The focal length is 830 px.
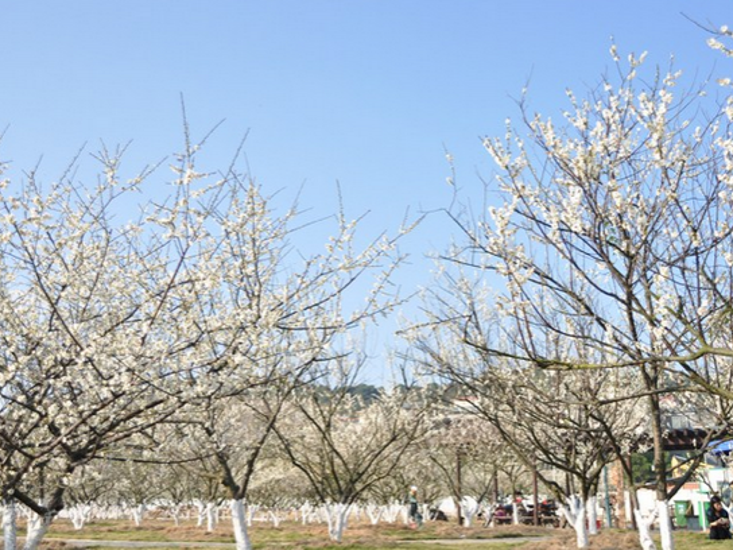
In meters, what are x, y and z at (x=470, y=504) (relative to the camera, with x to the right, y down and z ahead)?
(4.70, 10.35, 37.67)

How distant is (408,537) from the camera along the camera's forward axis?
87.9ft

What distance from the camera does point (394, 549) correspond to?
20.1 m

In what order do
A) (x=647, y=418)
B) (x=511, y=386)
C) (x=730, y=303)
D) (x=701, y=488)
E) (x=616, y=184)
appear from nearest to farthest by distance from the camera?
(x=730, y=303) < (x=616, y=184) < (x=511, y=386) < (x=647, y=418) < (x=701, y=488)

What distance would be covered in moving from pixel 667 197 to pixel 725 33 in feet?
6.92

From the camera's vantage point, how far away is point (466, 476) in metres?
50.7

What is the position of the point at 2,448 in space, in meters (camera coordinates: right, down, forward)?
(-3.54, 1.68, 8.05)

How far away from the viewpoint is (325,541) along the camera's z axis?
71.3 feet

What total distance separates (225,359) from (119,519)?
4866 cm

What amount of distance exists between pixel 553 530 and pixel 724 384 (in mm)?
20933

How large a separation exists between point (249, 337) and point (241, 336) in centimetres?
8

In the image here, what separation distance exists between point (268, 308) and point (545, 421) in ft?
10.8

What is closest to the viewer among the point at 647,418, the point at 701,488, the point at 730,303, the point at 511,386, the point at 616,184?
the point at 730,303

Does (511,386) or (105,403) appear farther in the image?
(511,386)

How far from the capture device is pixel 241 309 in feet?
28.4

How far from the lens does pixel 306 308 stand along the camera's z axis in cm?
916

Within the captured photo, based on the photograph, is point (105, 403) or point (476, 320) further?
point (476, 320)

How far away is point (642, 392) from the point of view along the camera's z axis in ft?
21.5

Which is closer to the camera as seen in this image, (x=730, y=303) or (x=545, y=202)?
(x=730, y=303)

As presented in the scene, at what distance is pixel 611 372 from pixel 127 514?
5203cm

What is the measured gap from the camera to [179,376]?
26.9ft

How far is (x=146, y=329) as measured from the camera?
25.5 feet

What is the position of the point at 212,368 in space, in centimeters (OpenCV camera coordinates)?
(-147, 89, 794)
